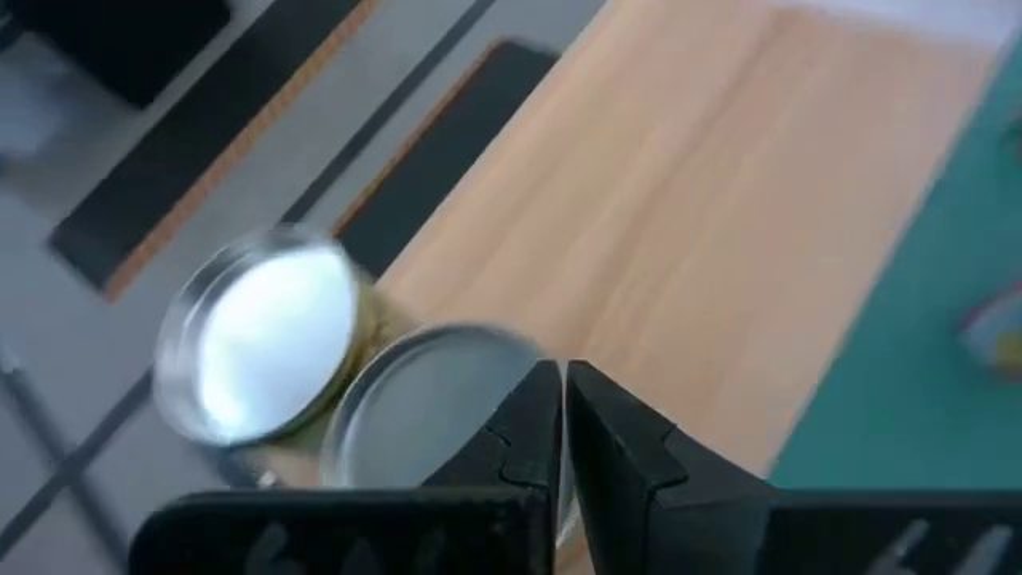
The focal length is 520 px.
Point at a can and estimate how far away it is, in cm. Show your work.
Location: (278, 321)
Edges: (197, 440), (341, 246)
Size in pixels = √((341 - 197)² + (440 - 246)²) = 242 px
Real size ≈ 6.7 cm
Depth = focal length × real size / size in pixels = 520 × 6.7 / 242 = 14.4 cm
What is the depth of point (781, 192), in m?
0.24
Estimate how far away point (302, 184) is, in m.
1.63
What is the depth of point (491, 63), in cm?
165.0
